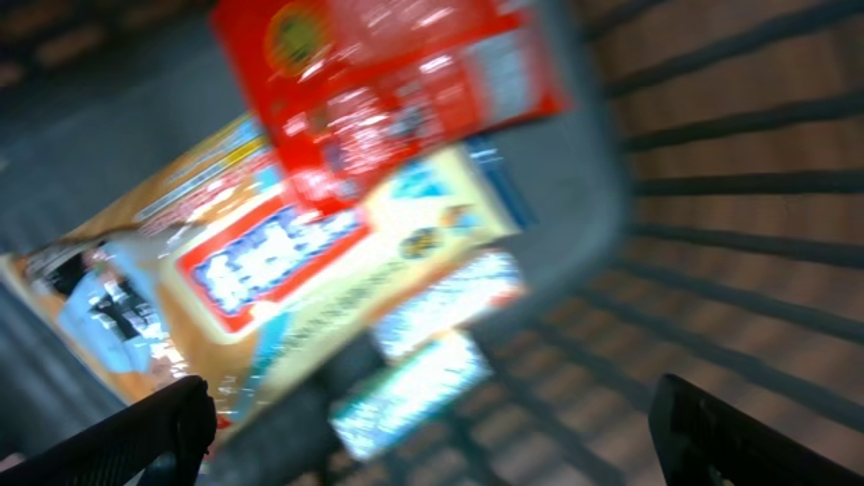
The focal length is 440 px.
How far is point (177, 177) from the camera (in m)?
0.20
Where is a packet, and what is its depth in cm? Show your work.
Location: (211, 284)
Edges: (192, 151), (331, 354)
Size in pixels = √((331 - 192)² + (354 - 151)²) = 246 px
Real size ≈ 11.8 cm
Depth = focal length · real size / size in pixels = 440 · 11.8 / 246 = 21.1 cm
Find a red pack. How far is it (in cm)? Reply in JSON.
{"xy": [380, 78], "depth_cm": 20.5}
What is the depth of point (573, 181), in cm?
28.0
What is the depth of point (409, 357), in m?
0.21
